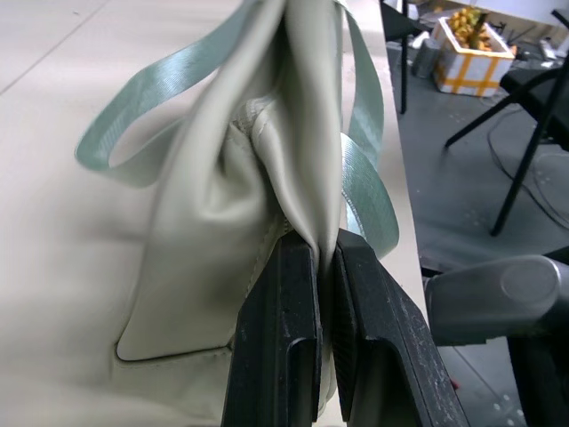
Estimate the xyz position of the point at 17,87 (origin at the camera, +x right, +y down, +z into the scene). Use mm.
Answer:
(-252, -120, 324)

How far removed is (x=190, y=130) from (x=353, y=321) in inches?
2.45

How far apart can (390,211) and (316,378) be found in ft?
0.256

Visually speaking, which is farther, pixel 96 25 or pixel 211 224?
pixel 96 25

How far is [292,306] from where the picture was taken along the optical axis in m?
0.062

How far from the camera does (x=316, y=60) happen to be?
9.2 centimetres

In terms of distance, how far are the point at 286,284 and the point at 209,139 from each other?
45mm

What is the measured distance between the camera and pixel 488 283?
1.369 feet

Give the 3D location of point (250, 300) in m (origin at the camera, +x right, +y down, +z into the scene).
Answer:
(-0.007, 0.016, 0.067)

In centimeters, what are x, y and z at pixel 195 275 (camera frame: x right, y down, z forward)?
(-2.4, 1.6, 9.3)

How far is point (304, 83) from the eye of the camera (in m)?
0.091

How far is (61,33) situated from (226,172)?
445 mm

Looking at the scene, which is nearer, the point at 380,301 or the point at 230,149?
the point at 380,301

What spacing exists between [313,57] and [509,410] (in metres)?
1.098

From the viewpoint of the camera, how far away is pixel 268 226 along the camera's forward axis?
0.090 m

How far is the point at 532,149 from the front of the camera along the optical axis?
1.057 metres

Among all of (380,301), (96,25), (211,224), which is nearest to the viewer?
(380,301)

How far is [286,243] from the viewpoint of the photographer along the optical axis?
76 millimetres

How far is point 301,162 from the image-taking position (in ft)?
0.276

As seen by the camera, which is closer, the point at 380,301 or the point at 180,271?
the point at 380,301

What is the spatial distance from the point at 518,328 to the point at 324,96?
17.30 inches

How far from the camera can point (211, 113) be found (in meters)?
0.093

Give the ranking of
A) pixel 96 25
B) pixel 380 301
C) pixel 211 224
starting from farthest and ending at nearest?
pixel 96 25
pixel 211 224
pixel 380 301
